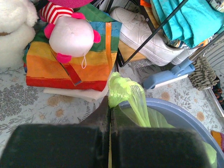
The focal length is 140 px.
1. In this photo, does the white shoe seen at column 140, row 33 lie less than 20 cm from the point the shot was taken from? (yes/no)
no
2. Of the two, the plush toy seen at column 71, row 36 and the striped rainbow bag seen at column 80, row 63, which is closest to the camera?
the plush toy
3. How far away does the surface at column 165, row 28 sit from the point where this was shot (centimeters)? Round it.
32 cm
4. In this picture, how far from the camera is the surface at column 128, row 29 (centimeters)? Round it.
47 cm
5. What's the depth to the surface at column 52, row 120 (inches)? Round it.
15 in
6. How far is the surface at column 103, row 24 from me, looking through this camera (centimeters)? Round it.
44 cm
